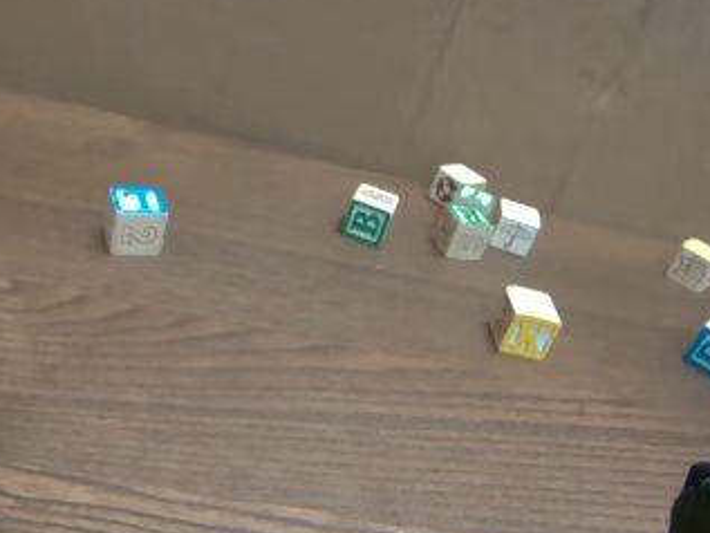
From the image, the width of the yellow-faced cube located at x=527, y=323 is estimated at 3.5cm.
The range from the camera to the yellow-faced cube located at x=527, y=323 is 43.2cm.
